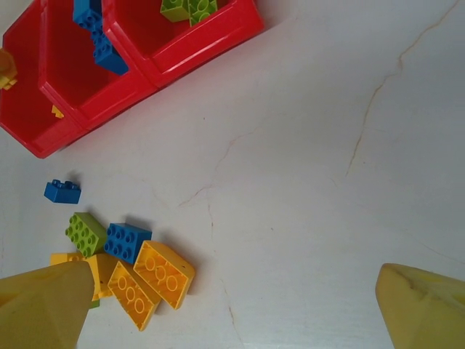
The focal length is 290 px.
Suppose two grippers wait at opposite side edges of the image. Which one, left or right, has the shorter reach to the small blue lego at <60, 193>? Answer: Left
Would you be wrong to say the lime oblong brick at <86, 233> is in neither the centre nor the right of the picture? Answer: No
